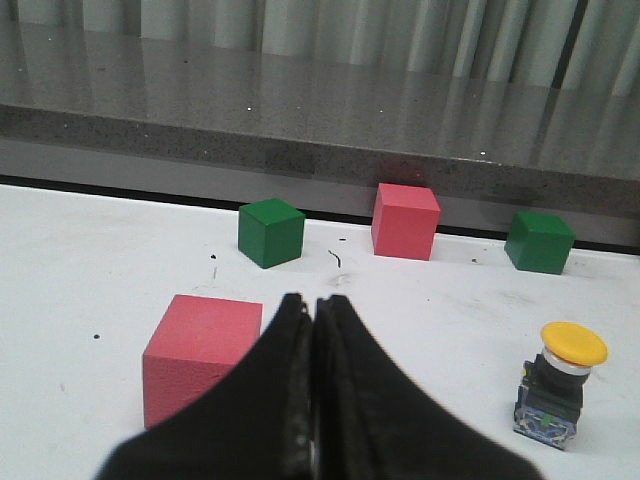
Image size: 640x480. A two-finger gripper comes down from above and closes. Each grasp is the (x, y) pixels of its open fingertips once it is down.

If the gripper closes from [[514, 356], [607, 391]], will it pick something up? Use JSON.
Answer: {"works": true}

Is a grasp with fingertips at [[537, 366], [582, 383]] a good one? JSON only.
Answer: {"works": false, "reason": "too_narrow"}

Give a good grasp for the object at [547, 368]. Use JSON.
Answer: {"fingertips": [[513, 351], [611, 397]]}

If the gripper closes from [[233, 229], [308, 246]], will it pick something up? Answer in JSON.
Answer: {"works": true}

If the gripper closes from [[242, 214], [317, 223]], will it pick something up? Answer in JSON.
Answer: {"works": false, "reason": "slips"}

